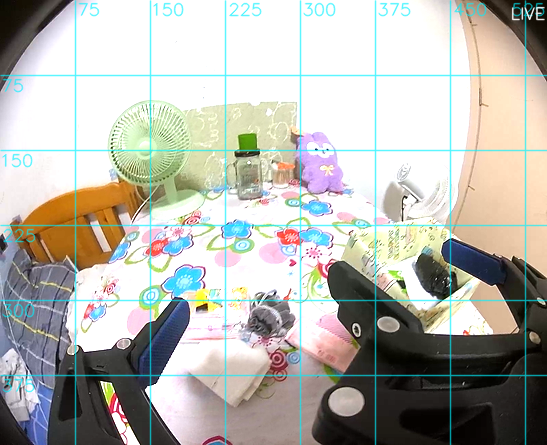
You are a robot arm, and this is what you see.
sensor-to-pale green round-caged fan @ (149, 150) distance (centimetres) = 37.5
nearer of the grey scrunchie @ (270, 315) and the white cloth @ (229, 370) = white cloth
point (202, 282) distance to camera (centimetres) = 33.8
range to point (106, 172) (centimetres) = 54.5
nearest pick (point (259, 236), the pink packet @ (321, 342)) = pink packet @ (321, 342)
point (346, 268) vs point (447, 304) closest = point (346, 268)
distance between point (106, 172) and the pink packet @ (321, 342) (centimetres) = 82.2
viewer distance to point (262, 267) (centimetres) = 36.9
